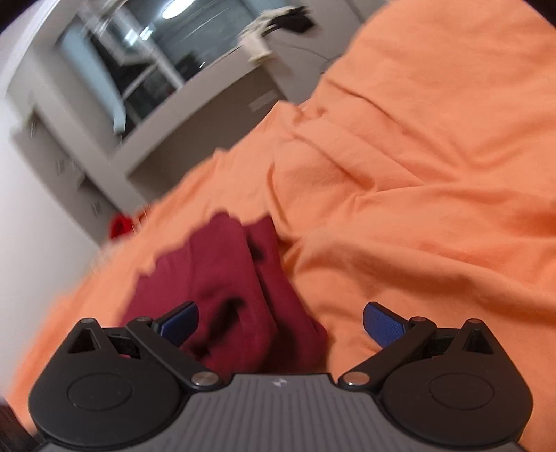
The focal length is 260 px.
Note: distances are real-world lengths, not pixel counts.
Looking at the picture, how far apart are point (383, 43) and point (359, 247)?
317 millimetres

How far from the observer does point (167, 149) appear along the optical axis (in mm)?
2146

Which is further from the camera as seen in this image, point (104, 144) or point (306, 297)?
point (104, 144)

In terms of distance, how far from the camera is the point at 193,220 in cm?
43.6

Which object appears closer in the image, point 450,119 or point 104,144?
point 450,119

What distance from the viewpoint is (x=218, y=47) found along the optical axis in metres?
1.881

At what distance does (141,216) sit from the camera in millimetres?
1338

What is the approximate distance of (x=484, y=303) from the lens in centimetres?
9.8

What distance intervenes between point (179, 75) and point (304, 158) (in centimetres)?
243.0

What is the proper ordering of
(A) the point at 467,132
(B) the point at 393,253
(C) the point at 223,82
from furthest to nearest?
(C) the point at 223,82
(A) the point at 467,132
(B) the point at 393,253

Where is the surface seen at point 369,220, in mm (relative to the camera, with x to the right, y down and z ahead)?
(70, -18, 196)

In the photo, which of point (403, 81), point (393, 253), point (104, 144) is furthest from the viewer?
point (104, 144)

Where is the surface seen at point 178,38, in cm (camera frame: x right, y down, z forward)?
(-100.0, -198.6, 176.2)

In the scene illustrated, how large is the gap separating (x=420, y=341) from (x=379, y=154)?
191mm

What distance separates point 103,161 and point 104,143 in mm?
161

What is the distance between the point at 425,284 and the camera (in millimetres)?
127

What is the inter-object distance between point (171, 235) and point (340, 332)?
1.283 ft

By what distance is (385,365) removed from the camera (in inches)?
2.47

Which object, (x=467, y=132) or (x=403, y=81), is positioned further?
(x=403, y=81)

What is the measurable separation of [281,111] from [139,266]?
413 millimetres

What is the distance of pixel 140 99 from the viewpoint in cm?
202.9

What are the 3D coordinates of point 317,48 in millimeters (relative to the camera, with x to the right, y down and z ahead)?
(232, -1249, 1296)

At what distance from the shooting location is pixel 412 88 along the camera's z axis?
0.224 m
